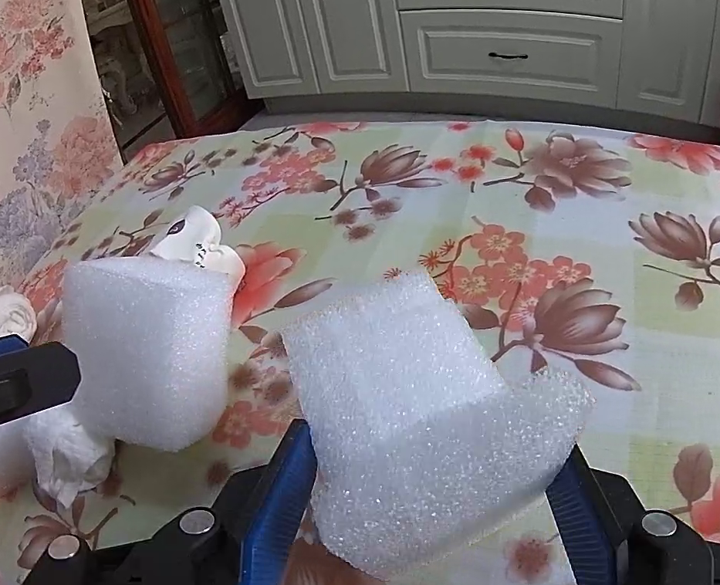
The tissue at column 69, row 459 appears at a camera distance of 17.0 cm.
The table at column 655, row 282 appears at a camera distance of 20.5 cm.
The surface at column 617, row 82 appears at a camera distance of 124.6 cm.
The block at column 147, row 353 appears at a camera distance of 16.1 cm.
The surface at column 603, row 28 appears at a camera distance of 114.6 cm.
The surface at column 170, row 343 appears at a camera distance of 16.2 cm.
